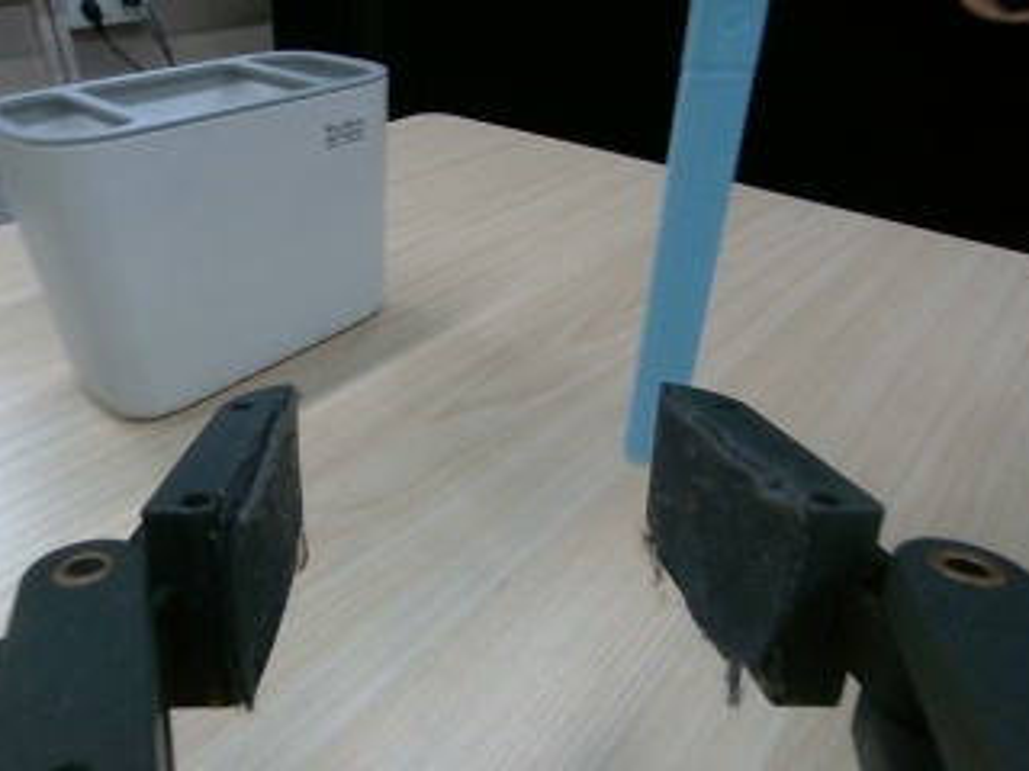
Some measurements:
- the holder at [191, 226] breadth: 5.6 inches
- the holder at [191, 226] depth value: 9.7 inches
